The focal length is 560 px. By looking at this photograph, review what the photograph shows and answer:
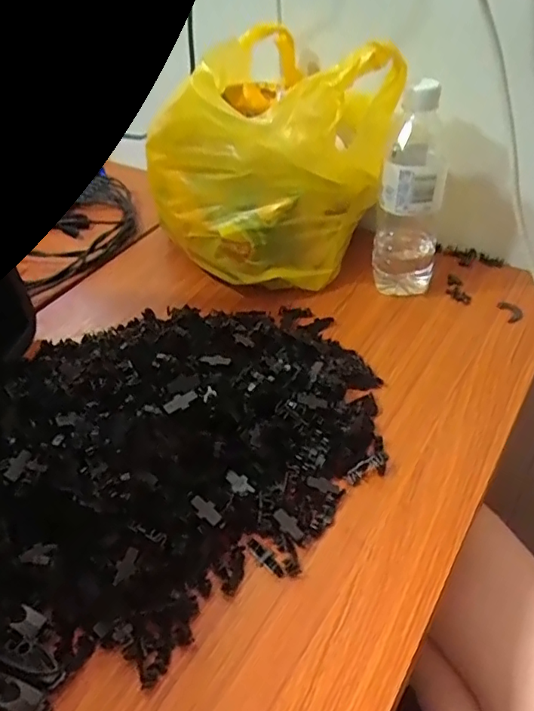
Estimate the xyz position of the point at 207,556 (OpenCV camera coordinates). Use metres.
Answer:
(-0.042, 0.142, 0.395)

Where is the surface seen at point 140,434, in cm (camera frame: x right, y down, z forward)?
(-9.2, 5.8, 40.9)

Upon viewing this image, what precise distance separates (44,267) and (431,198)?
0.479 m

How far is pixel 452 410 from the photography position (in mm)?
504

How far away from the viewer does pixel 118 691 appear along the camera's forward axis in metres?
0.348

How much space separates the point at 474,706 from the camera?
1.504ft

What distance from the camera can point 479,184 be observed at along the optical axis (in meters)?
0.654

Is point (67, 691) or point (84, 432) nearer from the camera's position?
point (67, 691)

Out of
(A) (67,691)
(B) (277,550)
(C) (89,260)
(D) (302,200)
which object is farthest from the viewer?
(C) (89,260)

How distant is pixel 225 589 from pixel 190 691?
0.213ft

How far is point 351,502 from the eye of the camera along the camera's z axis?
0.432 metres

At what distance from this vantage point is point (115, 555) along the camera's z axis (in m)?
0.386

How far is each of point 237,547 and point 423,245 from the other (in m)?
0.393

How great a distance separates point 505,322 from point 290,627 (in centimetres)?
38.0

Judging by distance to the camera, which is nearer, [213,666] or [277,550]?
[213,666]

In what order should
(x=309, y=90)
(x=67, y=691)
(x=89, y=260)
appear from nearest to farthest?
(x=67, y=691), (x=309, y=90), (x=89, y=260)

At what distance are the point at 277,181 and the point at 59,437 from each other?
33.8 centimetres

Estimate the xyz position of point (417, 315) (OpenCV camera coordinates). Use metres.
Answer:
(0.162, -0.043, 0.603)

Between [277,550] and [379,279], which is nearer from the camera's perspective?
[277,550]

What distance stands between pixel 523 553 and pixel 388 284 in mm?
309

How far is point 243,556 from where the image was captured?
0.405m

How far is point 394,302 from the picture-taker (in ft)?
2.045

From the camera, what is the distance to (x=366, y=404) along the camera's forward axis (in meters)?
0.502
